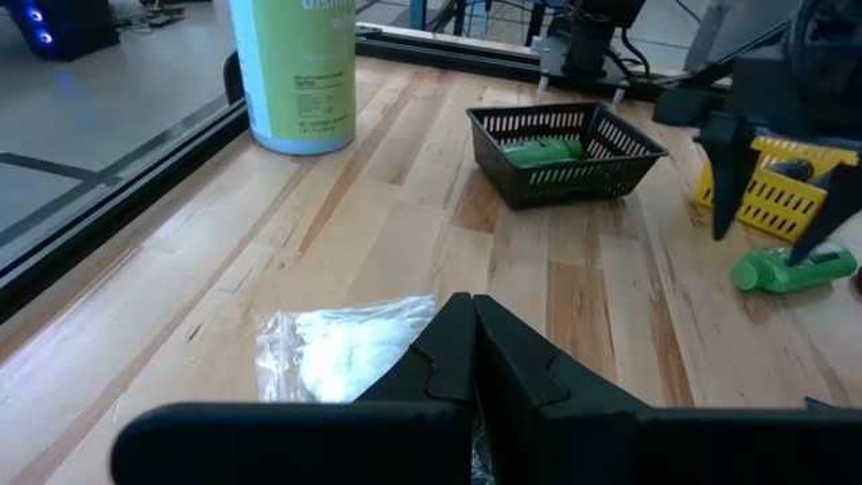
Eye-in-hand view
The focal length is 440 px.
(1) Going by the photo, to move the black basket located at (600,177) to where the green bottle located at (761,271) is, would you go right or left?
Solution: right
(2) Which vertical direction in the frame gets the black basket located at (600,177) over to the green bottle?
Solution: down
